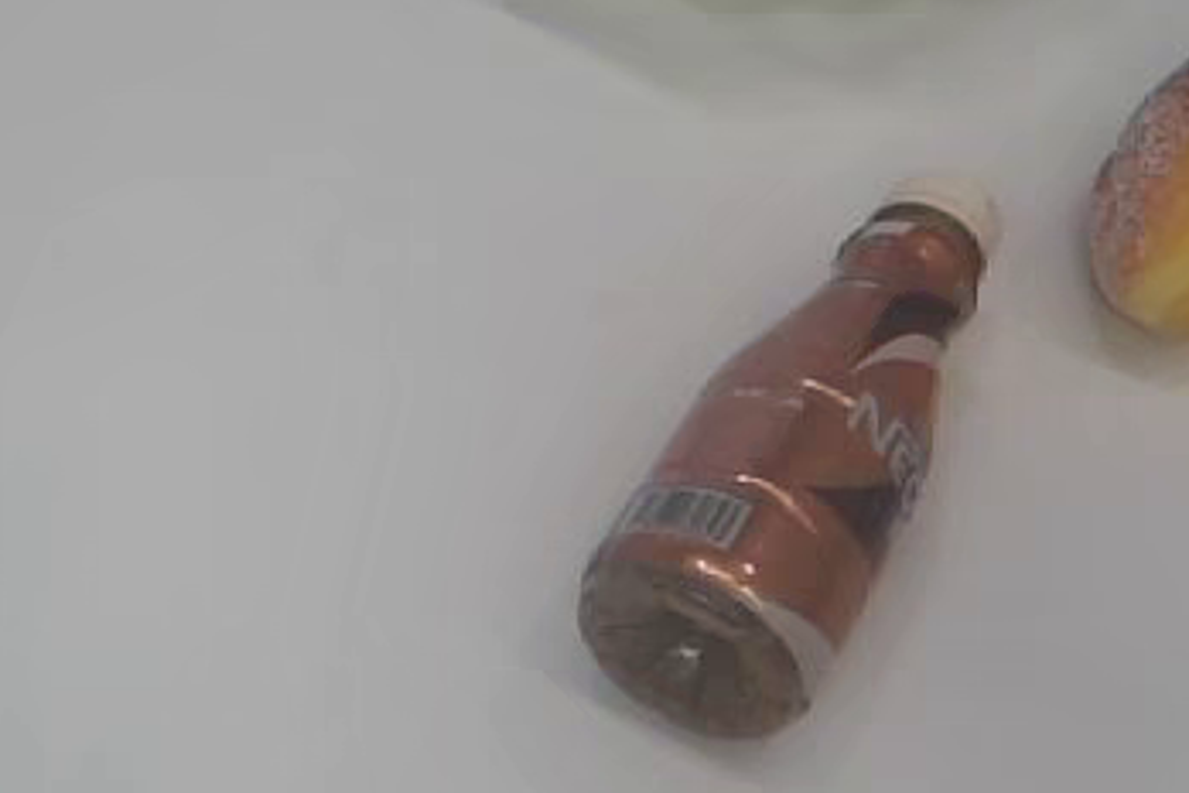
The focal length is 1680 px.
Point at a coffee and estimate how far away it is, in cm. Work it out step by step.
Position in the image: (780, 497)
Opposite edges: (697, 397), (905, 515)
Span in pixels = √((905 - 697)² + (515 - 397)²) = 239 px
Physical span ≈ 5.4 cm
Distance from the camera = focal length · physical span / span in pixels = 1680 · 5.4 / 239 = 38.0 cm
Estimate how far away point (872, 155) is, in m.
0.513
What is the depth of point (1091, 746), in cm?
39.1
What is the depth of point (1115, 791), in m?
0.385
